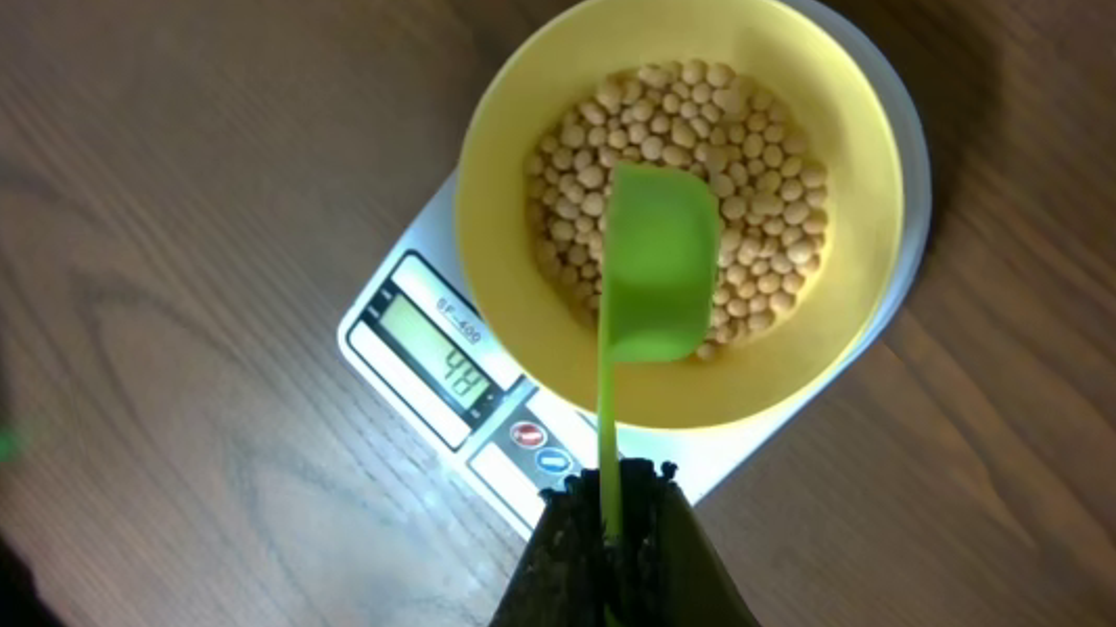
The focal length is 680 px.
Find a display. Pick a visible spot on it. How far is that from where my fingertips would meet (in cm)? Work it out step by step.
Where the fingertips would meet: at (594, 548), depth: about 9.5 cm
Display: at (437, 356), depth: about 27.3 cm
Ahead = object depth - fingertip depth = 27.3 - 9.5 = 17.8 cm
Right of the fingertips: about -6.3 cm
Down from the fingertips: about -1.2 cm
Distance = sqrt(ahead^2 + right^2 + down^2) = sqrt(17.8^2 + (-6.3)^2 + (-1.2)^2) = 18.9 cm
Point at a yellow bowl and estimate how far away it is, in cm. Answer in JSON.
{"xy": [673, 19], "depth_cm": 18.7}
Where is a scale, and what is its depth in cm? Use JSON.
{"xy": [506, 431], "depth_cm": 27.1}
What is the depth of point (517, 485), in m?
0.274
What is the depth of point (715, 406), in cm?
19.0
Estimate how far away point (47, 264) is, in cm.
33.6
